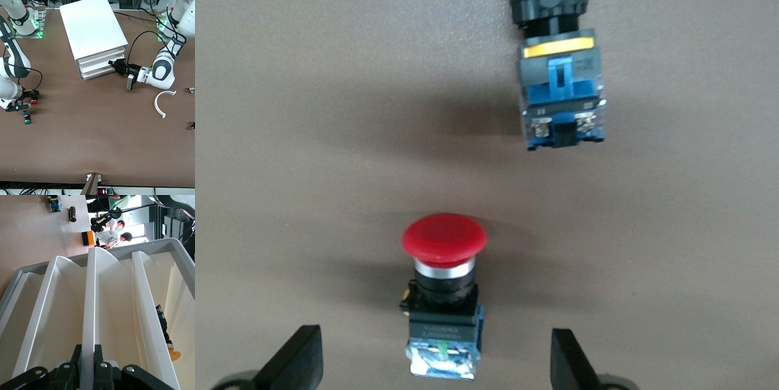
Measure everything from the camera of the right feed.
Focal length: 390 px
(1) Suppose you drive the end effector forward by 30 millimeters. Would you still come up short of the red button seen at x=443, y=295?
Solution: No
